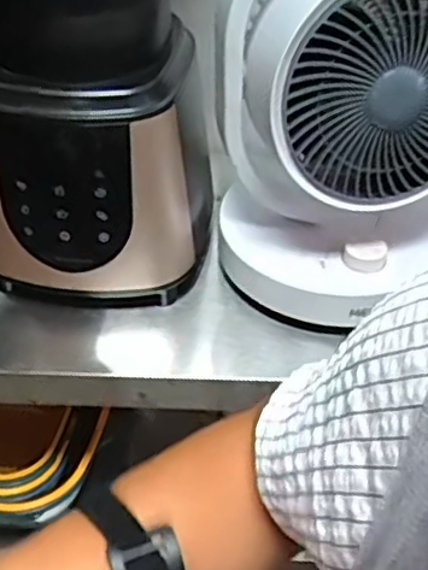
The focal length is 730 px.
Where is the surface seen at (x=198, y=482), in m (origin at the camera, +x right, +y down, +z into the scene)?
(-0.008, 0.106, 0.391)

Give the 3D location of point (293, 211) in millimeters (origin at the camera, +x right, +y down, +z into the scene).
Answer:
(67, -62, 619)

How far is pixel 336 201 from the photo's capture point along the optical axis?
1.804 ft

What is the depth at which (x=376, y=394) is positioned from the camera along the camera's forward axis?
0.810 feet

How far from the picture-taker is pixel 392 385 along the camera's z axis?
238 millimetres

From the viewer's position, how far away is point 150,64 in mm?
563

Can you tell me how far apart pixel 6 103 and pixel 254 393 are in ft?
0.938

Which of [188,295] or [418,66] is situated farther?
[188,295]

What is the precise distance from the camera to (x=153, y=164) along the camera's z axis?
55.7cm

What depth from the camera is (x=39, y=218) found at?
570mm

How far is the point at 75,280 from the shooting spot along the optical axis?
1.973 ft

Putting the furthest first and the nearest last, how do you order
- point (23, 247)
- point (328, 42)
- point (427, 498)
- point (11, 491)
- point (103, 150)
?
point (11, 491) > point (23, 247) > point (103, 150) > point (328, 42) > point (427, 498)

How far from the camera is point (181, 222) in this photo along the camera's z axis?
2.020 feet

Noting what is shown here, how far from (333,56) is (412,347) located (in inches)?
11.70

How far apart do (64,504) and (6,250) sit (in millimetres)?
278

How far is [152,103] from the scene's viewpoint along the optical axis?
1.745ft

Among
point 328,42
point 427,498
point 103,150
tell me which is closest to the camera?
point 427,498

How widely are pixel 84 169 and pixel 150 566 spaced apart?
0.292m

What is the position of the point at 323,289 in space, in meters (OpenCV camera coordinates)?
(0.087, 0.004, 0.582)

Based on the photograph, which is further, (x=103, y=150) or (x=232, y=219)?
(x=232, y=219)

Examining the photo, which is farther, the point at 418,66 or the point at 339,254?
the point at 339,254

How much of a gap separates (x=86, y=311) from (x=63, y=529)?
27.0 centimetres

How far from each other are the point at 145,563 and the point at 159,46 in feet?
1.261
